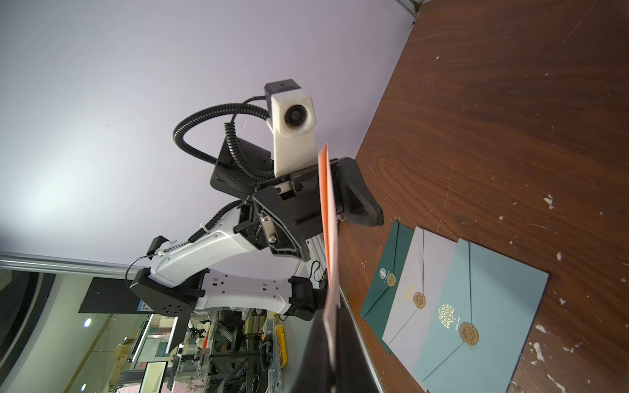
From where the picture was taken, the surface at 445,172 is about 16.8 inches away.
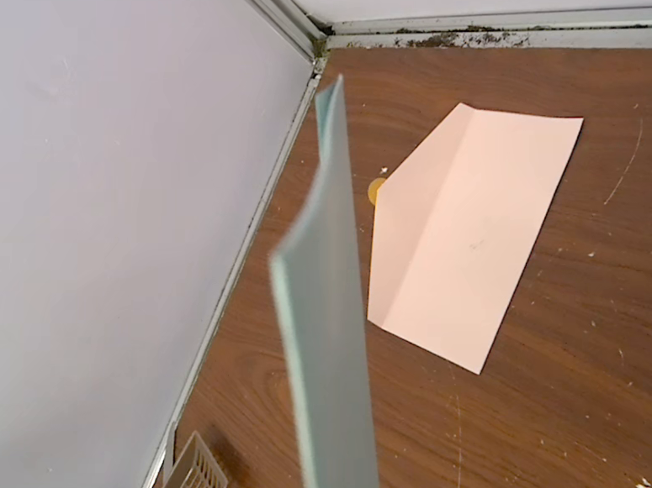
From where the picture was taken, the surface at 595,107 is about 21.2 inches away.
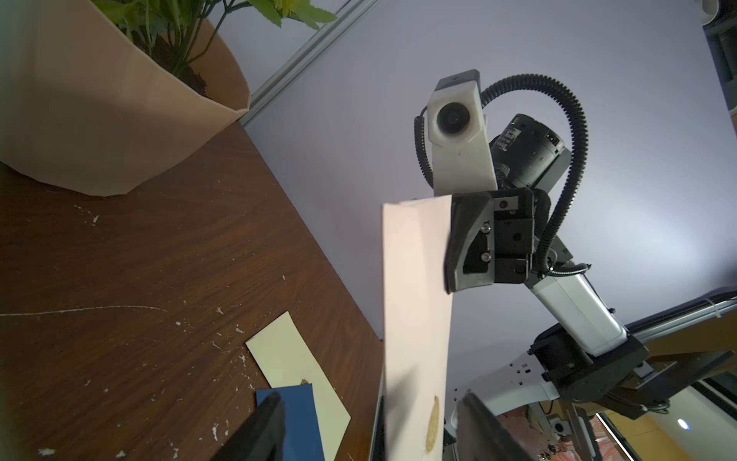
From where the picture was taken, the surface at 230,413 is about 11.7 inches away.
